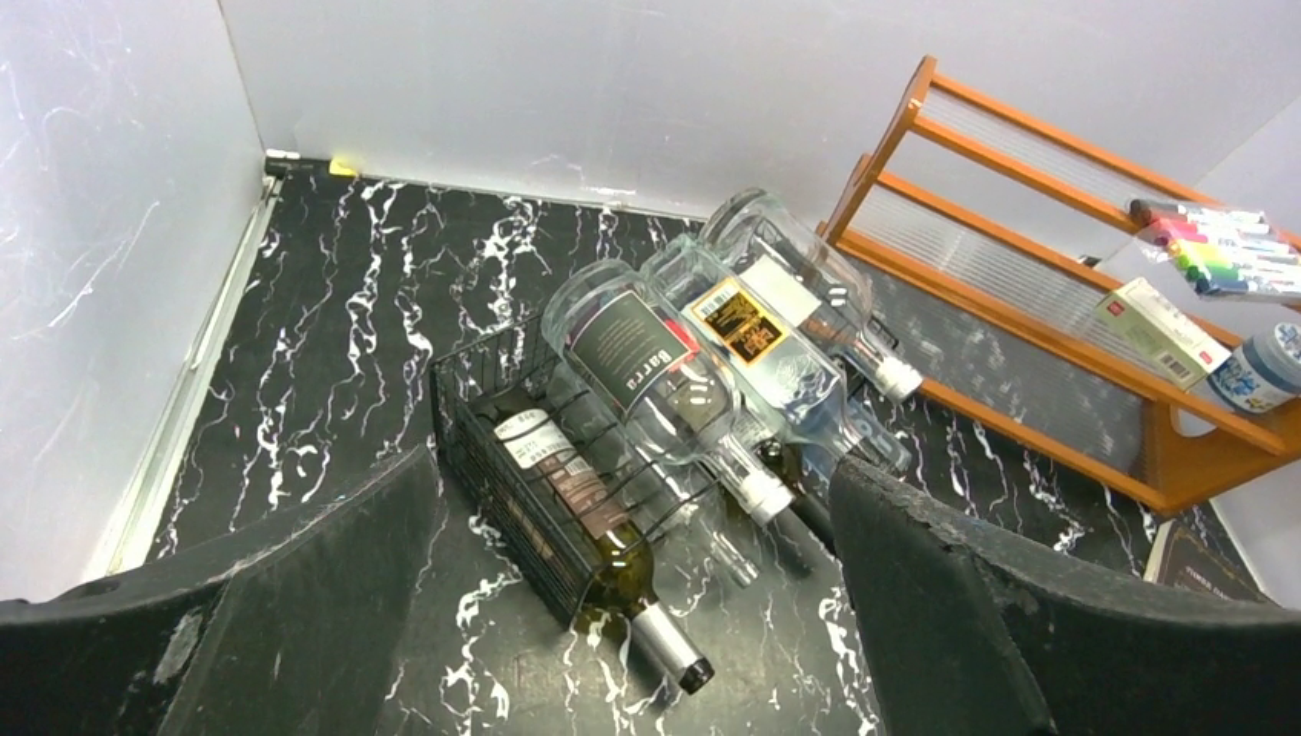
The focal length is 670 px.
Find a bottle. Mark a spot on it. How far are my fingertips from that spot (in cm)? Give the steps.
Where the fingertips would meet: pixel (627, 453), depth ≈ 14.9 cm
Bottle: pixel (534, 443), depth ≈ 54.5 cm
Ahead = object depth − fingertip depth = 54.5 − 14.9 = 39.6 cm
Right of the fingertips ≈ -8.3 cm
Down from the fingertips ≈ 3.9 cm
Distance = √(ahead² + right² + down²) = √(39.6² + (-8.3)² + 3.9²) = 40.6 cm
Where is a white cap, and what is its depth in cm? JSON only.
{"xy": [766, 497], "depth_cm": 46.9}
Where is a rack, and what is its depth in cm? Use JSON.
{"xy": [1031, 295], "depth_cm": 67.9}
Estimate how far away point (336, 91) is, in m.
0.72
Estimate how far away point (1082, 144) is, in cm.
59.4
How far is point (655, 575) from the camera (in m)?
0.59
